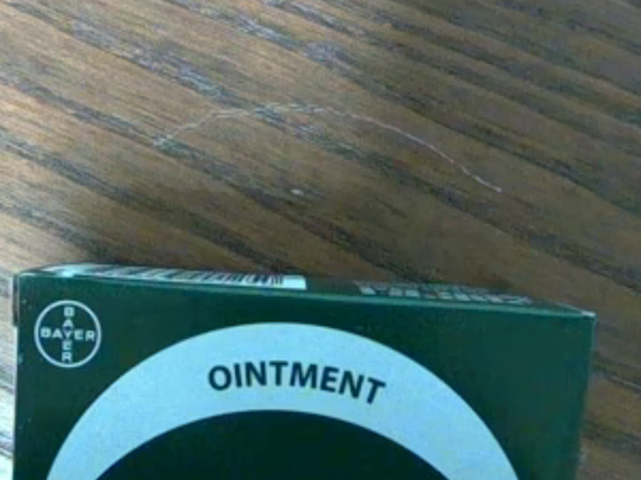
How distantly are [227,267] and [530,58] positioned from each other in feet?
0.176

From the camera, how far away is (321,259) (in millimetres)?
103

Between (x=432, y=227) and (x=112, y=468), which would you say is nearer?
(x=112, y=468)

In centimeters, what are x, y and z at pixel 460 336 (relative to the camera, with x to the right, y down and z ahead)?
(1.5, 1.0, 7.5)

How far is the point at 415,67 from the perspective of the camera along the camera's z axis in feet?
0.340

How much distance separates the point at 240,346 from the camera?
7.4 centimetres

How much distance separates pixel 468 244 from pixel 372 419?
38mm

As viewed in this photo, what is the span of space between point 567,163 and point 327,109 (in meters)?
0.036

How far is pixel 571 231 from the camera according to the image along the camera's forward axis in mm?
105

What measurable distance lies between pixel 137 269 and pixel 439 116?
4.9 centimetres

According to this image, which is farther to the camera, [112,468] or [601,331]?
[601,331]

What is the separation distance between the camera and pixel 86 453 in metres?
0.073

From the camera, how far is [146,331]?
0.242ft

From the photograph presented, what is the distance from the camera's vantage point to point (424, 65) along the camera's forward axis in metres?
0.104

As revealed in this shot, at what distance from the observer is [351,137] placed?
0.339 feet

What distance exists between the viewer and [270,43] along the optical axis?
0.337 ft

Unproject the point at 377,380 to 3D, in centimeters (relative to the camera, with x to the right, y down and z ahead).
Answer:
(0.6, 1.5, 7.4)

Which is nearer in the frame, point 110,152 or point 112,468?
point 112,468

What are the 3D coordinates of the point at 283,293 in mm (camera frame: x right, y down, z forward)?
(-4, 6, 75)

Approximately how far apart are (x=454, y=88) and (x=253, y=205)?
0.034 metres
